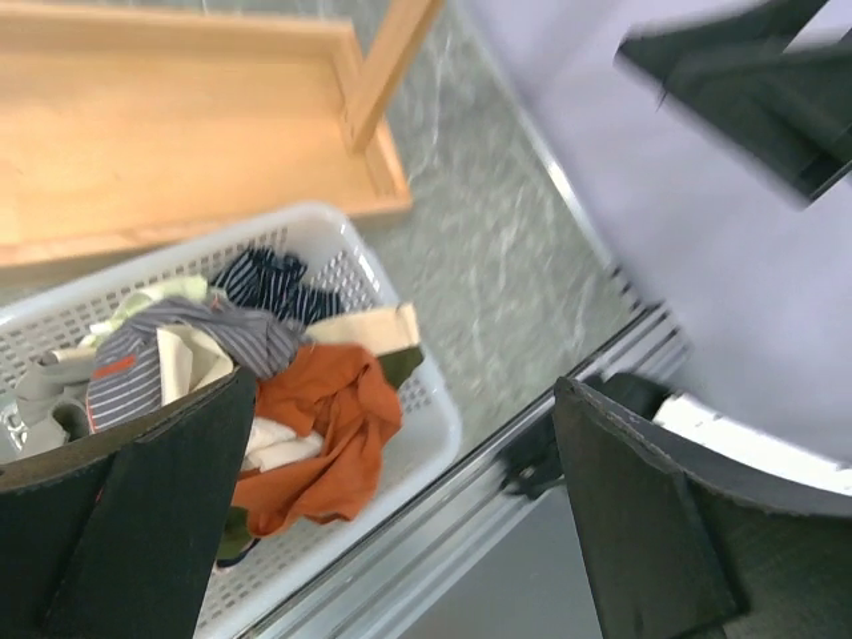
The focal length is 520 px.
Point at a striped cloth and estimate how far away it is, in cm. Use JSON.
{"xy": [261, 280], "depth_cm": 45.1}
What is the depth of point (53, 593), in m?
0.07
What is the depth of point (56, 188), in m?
0.46
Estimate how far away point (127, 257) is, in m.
0.45
